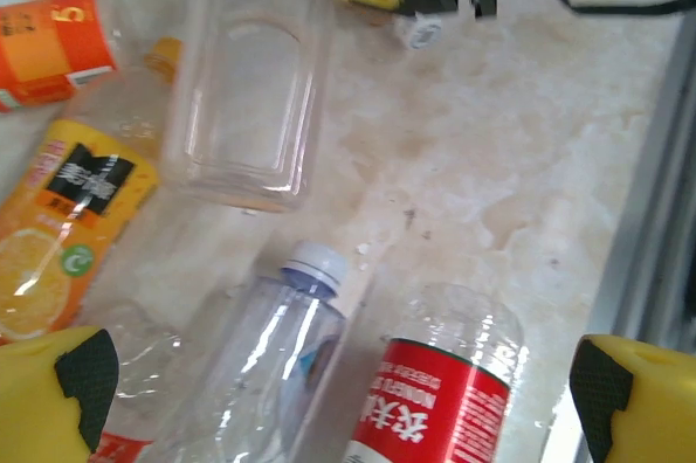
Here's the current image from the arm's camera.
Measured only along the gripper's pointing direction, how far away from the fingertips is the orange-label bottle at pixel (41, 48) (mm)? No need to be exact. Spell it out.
One hundred eighty-six millimetres
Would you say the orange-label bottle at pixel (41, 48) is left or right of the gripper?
Left
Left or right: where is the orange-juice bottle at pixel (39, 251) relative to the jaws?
Left
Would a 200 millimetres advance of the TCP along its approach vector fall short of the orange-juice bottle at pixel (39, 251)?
No
